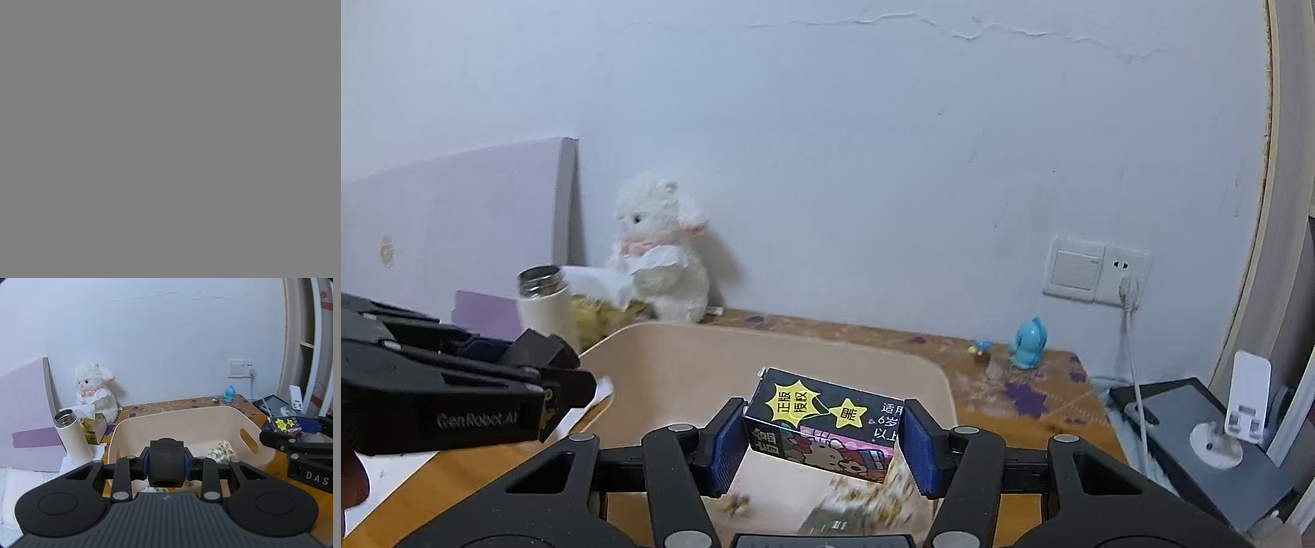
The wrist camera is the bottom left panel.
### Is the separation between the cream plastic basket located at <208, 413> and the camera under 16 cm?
No.

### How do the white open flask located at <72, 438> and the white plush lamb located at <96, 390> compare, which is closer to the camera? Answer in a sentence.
Comparing how far the white open flask located at <72, 438> and the white plush lamb located at <96, 390> are from the camera, the nearer is the white open flask.

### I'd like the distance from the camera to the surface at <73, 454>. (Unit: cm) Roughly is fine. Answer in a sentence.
The surface at <73, 454> has a depth from the camera of 34 cm.

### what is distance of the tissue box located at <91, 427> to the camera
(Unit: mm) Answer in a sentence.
Looking through the camera, the tissue box located at <91, 427> is about 428 mm away.

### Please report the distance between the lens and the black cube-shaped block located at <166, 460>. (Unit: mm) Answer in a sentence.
Seen from the camera, the black cube-shaped block located at <166, 460> lies at a depth of 125 mm.

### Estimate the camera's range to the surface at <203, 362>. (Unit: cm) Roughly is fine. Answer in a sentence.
The z-distance from the camera to the surface at <203, 362> is 62 cm.

